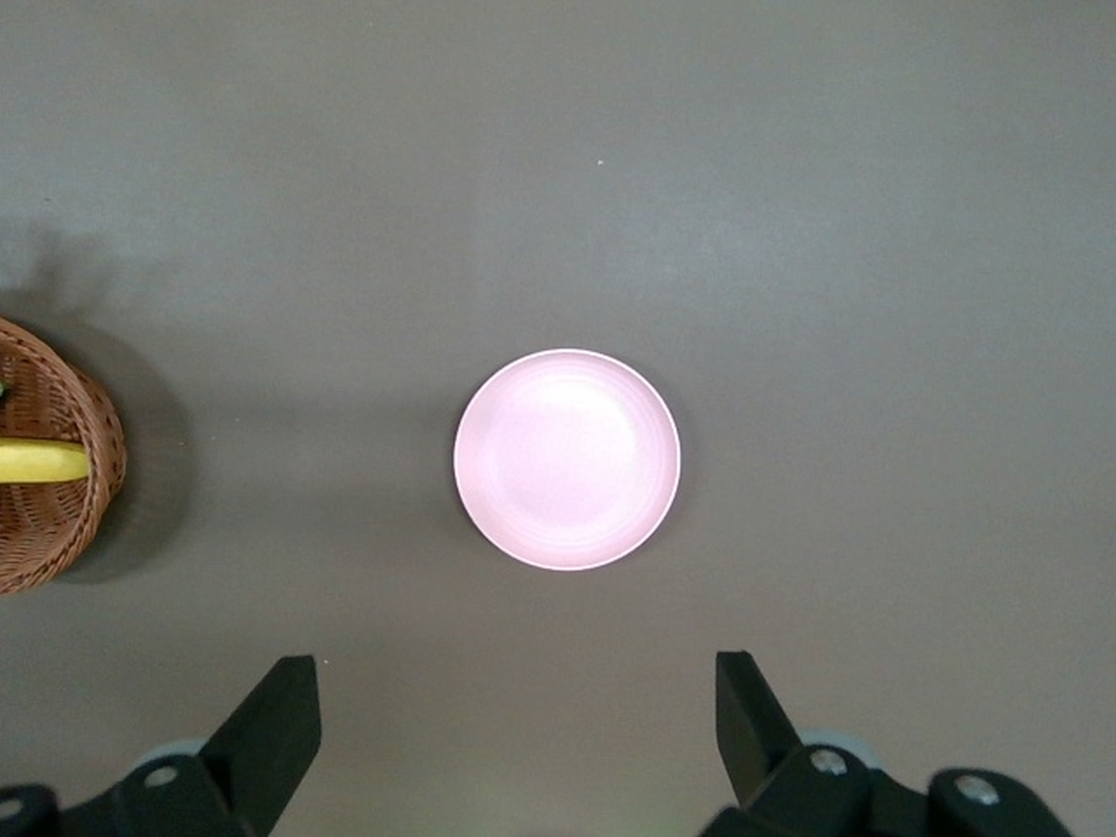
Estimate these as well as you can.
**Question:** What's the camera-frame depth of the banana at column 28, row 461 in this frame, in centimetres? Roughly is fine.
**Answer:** 55

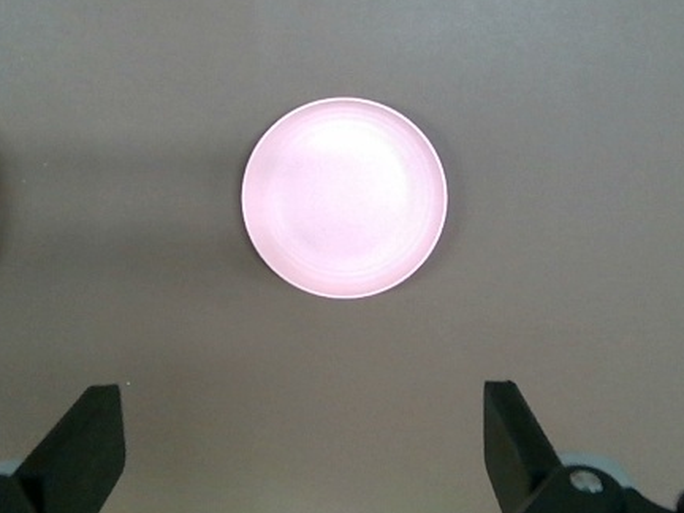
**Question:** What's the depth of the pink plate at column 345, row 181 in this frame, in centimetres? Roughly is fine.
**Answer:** 60

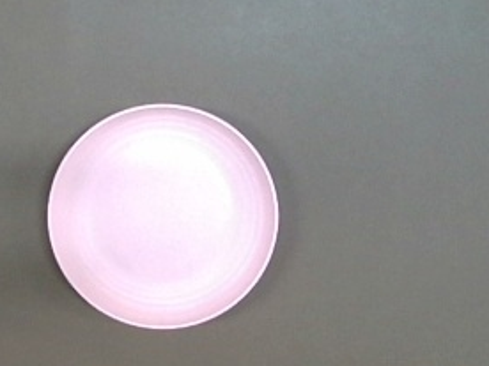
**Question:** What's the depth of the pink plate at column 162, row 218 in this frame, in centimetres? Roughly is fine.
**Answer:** 60

